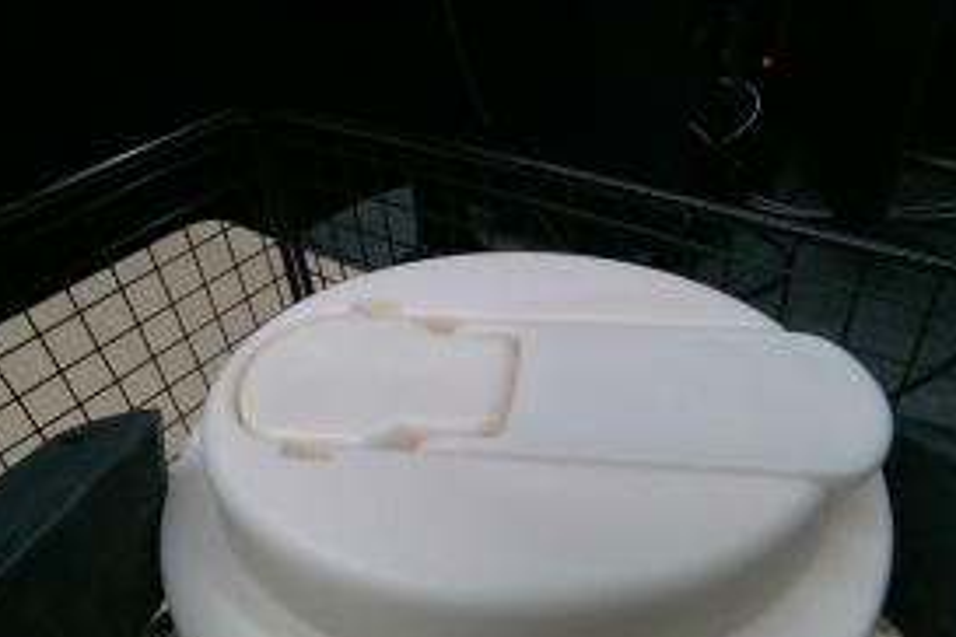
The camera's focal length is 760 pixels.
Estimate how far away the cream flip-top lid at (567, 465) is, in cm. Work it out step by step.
Physical size: about 5.9 cm
Edges: (211, 465), (877, 465)
Apparent size = 877 - 211 = 666 px
Depth = focal length * physical size / apparent size = 760 * 5.9 / 666 = 6.7 cm
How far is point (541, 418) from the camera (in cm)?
7.2
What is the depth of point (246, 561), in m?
0.07
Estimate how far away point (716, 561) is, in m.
0.06
